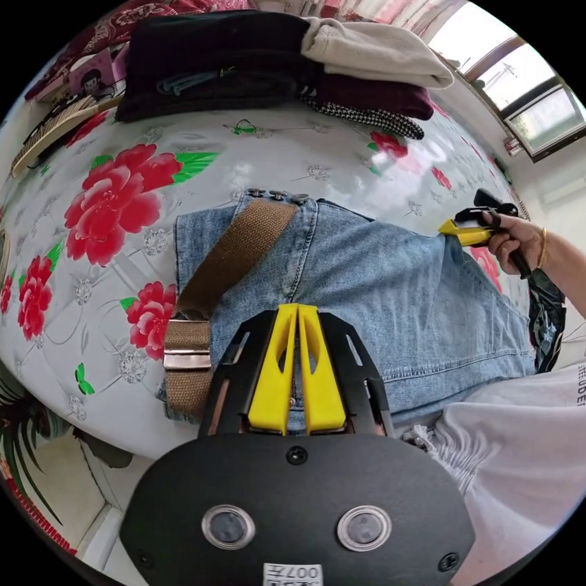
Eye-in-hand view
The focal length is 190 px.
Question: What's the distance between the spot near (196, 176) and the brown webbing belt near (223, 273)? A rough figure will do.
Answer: 0.18 meters

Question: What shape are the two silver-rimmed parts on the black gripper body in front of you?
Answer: They are round.

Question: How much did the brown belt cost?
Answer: I can't tell from the photo.

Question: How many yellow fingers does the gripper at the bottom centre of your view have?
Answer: It has two yellow fingers.

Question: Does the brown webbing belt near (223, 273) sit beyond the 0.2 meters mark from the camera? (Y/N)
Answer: N

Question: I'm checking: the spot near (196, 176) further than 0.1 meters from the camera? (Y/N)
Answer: Y

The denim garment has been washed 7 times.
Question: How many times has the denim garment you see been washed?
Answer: 7 times.

